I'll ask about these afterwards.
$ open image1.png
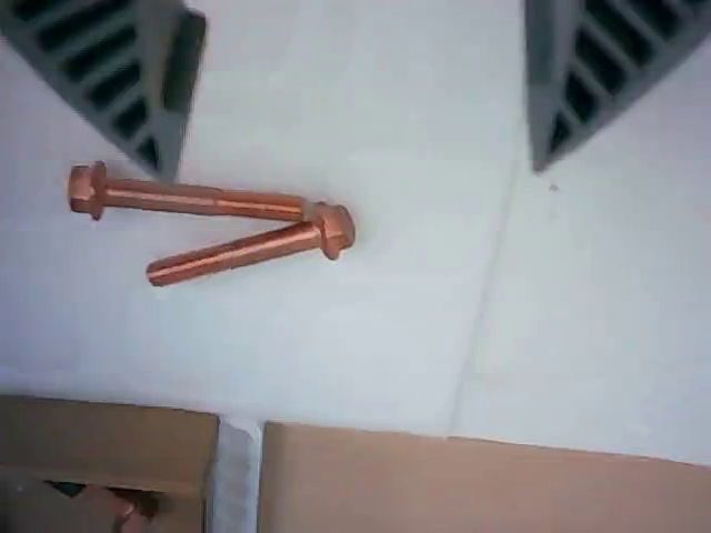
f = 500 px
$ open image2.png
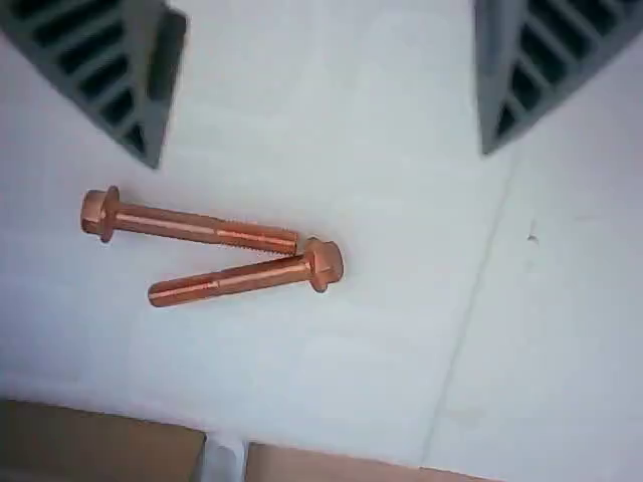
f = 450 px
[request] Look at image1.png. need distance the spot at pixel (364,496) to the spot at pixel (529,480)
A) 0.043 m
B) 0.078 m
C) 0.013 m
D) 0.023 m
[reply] B)
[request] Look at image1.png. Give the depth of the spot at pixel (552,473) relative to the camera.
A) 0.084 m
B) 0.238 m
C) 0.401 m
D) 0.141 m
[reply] B)
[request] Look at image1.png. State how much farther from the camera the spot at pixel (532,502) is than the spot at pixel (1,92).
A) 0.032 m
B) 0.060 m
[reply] A)
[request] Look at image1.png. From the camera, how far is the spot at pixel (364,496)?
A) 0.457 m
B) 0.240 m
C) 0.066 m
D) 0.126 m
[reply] B)
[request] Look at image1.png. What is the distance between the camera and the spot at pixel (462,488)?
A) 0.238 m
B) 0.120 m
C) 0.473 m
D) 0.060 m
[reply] A)
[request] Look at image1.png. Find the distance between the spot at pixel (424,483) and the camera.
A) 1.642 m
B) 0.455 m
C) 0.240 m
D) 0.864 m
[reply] C)
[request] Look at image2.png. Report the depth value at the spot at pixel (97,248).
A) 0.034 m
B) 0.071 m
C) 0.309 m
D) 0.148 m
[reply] D)
